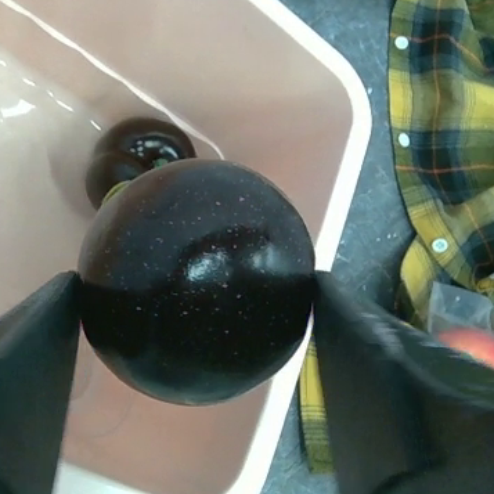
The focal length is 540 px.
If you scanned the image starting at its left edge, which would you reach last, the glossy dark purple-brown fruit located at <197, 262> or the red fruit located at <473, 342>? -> The red fruit.
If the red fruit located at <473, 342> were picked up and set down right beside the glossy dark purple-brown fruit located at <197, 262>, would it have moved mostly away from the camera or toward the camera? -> Toward the camera.
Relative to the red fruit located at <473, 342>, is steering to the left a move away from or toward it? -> Away from.
